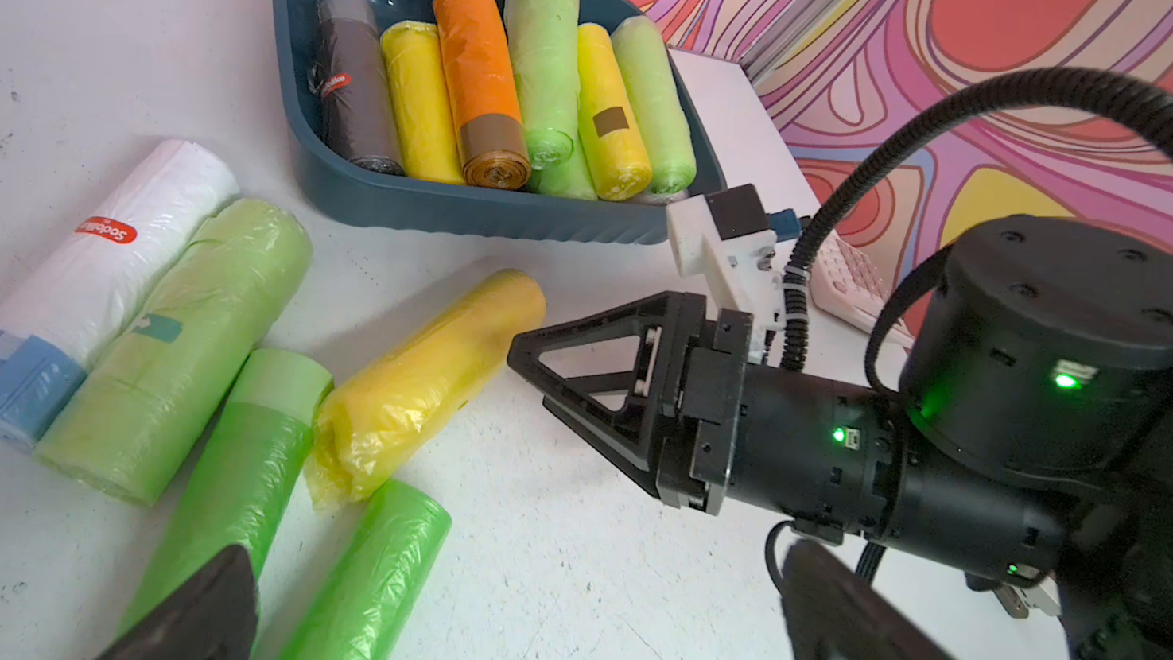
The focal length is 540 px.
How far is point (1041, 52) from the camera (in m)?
0.548
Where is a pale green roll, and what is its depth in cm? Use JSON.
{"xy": [120, 439], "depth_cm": 20.4}
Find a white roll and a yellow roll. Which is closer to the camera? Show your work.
White roll: pixel (3, 386), depth: about 19.9 cm
Yellow roll: pixel (401, 399), depth: about 26.0 cm
Compare the depths: 19.9 < 26.0
Answer: white roll
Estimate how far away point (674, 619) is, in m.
0.329
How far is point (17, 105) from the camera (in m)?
0.288
